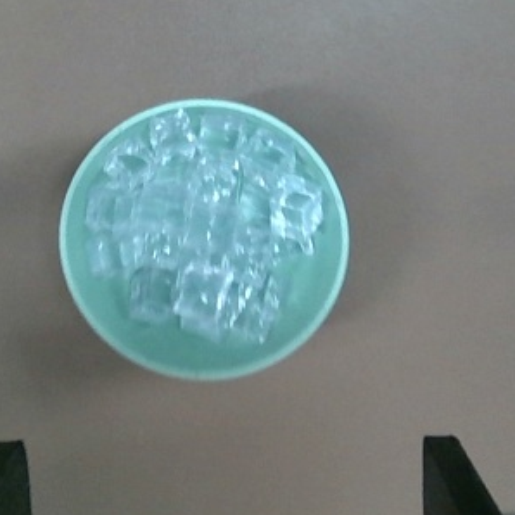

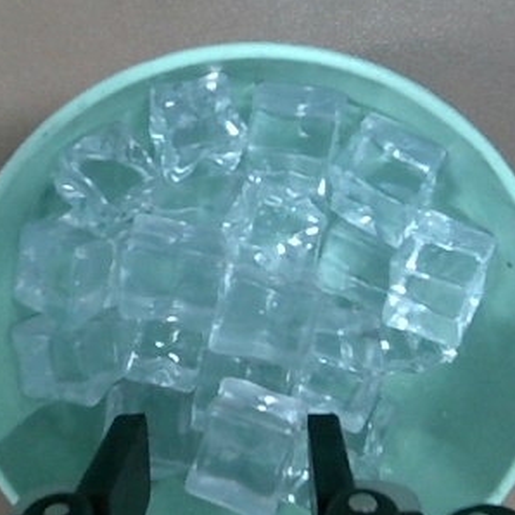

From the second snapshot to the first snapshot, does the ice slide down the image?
yes
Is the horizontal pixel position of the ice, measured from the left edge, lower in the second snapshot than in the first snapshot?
no
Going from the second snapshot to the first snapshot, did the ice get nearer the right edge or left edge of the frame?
left edge
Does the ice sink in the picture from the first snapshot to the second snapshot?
no
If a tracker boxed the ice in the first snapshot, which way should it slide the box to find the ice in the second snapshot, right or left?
right
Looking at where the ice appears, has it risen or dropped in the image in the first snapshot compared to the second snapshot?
dropped
